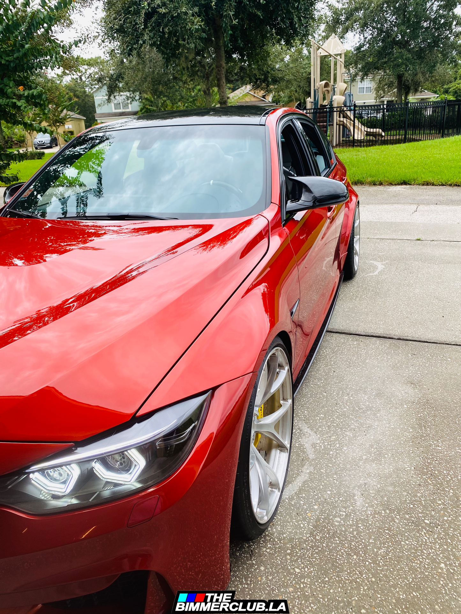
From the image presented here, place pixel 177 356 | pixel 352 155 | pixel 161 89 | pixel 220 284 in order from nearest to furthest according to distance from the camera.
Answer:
pixel 177 356
pixel 220 284
pixel 352 155
pixel 161 89

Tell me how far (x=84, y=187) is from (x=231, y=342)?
1.66 metres

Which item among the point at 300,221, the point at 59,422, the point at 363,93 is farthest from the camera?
the point at 363,93

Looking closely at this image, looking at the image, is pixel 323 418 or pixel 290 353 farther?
pixel 323 418

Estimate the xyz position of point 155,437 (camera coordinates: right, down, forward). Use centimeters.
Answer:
(-19, 33, 118)

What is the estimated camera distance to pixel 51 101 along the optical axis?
768cm

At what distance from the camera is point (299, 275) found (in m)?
2.35

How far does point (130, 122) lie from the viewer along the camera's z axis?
123 inches

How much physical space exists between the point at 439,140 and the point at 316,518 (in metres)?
16.7

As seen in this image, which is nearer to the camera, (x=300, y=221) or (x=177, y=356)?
(x=177, y=356)

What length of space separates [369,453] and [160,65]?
76.2 feet

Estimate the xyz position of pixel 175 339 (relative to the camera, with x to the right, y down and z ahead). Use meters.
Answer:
(-0.16, 0.10, 1.40)

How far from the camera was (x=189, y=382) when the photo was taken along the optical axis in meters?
1.30

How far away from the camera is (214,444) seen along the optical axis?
1.30 metres

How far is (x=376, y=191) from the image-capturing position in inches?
376

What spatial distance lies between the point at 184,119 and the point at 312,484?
224cm

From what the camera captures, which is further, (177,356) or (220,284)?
(220,284)

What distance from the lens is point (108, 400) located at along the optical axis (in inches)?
46.6

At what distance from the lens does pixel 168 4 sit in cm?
1464

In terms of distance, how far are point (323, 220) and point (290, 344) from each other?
123 cm

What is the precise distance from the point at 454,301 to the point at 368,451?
2.36 m

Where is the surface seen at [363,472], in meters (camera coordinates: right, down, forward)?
(0.64, 0.79, 2.26)

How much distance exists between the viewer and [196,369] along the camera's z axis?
4.41 feet
